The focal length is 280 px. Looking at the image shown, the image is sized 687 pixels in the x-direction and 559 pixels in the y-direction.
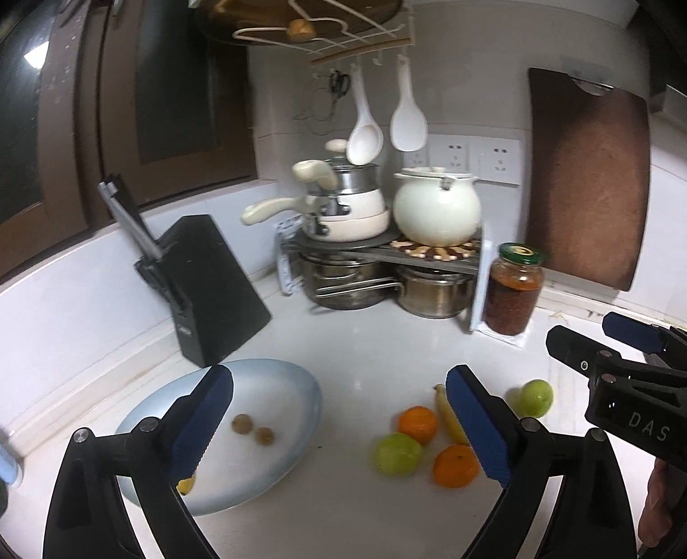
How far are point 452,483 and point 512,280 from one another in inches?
12.15

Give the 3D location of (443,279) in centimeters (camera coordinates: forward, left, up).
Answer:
(44.1, -16.8, 0.1)

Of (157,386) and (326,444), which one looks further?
(157,386)

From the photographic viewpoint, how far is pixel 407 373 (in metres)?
0.371

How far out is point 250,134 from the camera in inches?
21.83

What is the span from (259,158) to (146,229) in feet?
1.246

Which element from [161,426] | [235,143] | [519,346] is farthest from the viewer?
[235,143]

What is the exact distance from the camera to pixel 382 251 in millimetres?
463

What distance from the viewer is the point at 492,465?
0.061 m

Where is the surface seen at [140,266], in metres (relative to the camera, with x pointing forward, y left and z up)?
(0.306, 0.278, 0.021)

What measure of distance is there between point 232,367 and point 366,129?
0.459 meters

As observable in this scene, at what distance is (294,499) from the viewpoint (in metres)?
0.210

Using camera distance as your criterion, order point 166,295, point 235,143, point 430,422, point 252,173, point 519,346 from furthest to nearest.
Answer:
point 252,173, point 235,143, point 519,346, point 166,295, point 430,422

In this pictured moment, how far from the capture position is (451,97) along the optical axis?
1.430 ft

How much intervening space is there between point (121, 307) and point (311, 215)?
14.76 inches

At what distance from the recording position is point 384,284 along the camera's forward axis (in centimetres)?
48.6

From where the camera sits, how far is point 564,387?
288 millimetres

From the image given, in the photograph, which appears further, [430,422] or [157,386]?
[157,386]

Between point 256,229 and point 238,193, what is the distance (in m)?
0.091

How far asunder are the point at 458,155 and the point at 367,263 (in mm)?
291

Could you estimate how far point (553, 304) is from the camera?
1.506 feet

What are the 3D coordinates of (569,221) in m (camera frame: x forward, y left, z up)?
(0.374, -0.417, 0.111)

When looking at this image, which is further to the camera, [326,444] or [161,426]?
[326,444]
